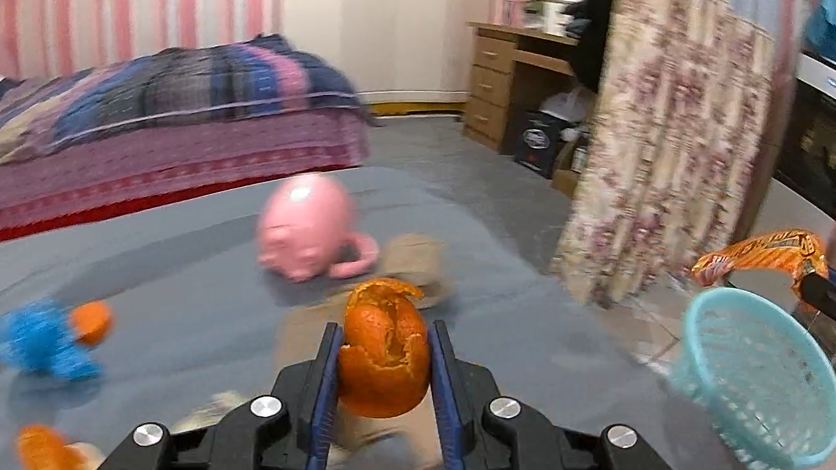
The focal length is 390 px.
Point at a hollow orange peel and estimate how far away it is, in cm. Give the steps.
Location: (385, 351)
Edge pixels: (340, 348), (428, 348)
Span in the image = 428 − 340 = 88 px
Actual span ≈ 2.6 cm
Distance from the camera = focal length × actual span / span in the image = 390 × 2.6 / 88 = 11.5 cm
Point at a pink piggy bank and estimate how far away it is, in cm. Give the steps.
Location: (305, 228)
Edge pixels: (312, 174), (320, 273)
Span in the image = √((320 − 312)² + (273 − 174)²) = 99 px
Actual span ≈ 8.7 cm
Distance from the camera = focal length × actual span / span in the image = 390 × 8.7 / 99 = 34.3 cm
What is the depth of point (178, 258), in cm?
34.1
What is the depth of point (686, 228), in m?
0.999
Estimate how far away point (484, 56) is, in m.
2.084
